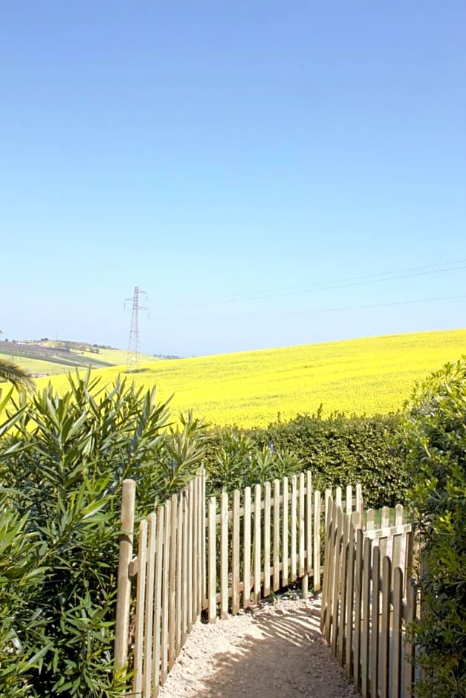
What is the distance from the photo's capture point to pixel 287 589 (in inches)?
259

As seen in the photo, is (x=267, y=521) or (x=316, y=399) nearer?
(x=267, y=521)

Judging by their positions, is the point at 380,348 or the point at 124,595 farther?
the point at 380,348

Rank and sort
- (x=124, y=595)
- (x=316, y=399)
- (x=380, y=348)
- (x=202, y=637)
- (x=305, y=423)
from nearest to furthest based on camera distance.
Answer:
1. (x=124, y=595)
2. (x=202, y=637)
3. (x=305, y=423)
4. (x=316, y=399)
5. (x=380, y=348)

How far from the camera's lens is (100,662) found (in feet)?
12.0

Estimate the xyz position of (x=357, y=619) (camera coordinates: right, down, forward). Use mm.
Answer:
(919, 2005, 4324)

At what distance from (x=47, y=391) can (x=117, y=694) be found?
1.93 metres

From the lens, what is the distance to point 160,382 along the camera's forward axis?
28.0 meters

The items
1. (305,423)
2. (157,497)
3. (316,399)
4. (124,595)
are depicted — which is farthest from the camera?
(316,399)

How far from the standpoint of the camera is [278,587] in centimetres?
623

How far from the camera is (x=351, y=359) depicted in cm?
2838

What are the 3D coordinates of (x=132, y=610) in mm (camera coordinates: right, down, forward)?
(-659, 1720, 3836)

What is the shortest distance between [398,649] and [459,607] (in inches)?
49.8

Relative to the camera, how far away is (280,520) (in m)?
6.43

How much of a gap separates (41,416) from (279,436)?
17.7ft

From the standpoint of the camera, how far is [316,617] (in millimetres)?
5859

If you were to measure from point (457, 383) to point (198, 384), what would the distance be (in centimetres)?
2289

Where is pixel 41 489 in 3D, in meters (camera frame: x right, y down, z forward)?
(-1.24, 0.91, 3.78)

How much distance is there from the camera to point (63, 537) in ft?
10.7

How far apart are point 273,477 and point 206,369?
24.0 metres

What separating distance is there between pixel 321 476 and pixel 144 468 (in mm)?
5165

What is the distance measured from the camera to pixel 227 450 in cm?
703
